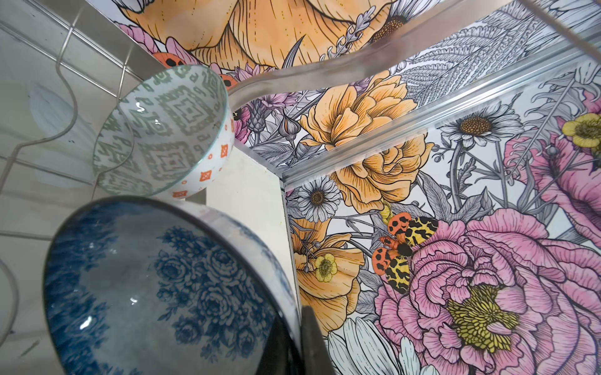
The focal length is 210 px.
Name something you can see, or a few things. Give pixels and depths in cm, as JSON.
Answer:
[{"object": "blue floral bowl", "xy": [156, 285], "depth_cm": 12.1}, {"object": "green-patterned bowl", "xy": [163, 130], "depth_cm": 20.6}]

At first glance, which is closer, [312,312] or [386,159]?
[312,312]

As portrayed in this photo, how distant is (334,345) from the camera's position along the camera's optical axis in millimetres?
453

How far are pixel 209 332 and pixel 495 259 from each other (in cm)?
47.0

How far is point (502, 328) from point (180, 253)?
49.2cm

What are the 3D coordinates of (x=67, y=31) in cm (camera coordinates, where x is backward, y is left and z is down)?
(-17.5, 18.9, -13.1)

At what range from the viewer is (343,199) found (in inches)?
20.76

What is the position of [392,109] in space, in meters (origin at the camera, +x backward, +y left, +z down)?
(-0.453, -0.211, -0.179)

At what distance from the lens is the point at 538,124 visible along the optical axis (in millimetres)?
385

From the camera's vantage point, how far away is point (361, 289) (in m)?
0.456

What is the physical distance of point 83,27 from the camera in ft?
0.588

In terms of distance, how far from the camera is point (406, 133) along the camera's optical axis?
478mm

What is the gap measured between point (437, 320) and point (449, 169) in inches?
10.86

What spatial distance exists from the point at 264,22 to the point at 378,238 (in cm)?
42.0

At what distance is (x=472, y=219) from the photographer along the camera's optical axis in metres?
0.396

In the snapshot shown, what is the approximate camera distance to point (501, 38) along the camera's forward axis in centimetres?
34.9

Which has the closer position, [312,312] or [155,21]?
[312,312]

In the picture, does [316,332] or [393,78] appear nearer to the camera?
[316,332]
